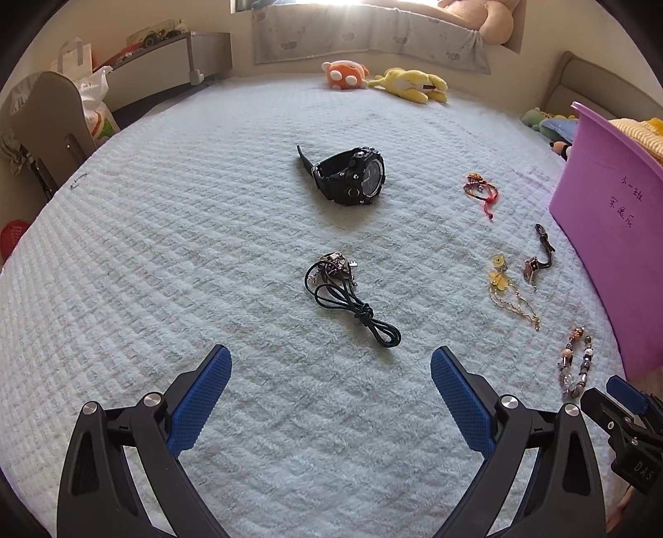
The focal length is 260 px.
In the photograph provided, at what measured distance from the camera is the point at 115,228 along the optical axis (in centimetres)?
21.2

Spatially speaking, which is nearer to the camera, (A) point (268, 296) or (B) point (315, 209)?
(A) point (268, 296)

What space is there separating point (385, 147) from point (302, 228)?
0.22 meters

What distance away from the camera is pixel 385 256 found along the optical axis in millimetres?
196

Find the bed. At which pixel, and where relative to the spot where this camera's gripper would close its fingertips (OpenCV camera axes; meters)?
[166, 232], offset (-0.160, -0.078, 0.076)

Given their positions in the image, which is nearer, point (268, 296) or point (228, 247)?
point (268, 296)

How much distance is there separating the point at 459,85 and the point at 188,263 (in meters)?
1.45

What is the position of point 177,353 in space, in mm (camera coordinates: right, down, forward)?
(-99, 49, 137)

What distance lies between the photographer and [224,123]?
1.317 ft

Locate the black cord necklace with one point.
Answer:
(352, 298)

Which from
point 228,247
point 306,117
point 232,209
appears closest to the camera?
point 228,247

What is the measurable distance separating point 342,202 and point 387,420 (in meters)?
0.19

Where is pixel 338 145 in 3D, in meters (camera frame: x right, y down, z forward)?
(0.009, -0.183, 0.323)

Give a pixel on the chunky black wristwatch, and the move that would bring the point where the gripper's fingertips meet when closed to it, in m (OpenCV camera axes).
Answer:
(352, 176), offset (0.019, -0.124, 0.082)

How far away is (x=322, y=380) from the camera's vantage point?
13.6cm

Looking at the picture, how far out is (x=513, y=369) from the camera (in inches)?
5.44

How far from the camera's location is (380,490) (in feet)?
0.32

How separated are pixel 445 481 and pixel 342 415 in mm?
75

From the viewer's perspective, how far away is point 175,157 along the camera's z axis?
312 millimetres

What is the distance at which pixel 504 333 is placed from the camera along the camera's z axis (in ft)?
0.51
